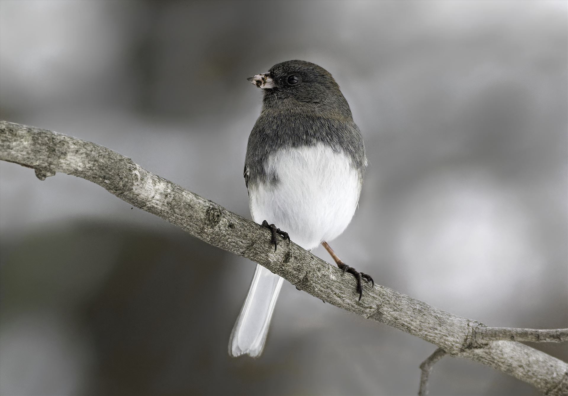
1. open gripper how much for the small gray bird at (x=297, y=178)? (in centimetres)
My estimate is 5 cm.
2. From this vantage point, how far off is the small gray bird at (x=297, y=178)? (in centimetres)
I'd say 28 cm.
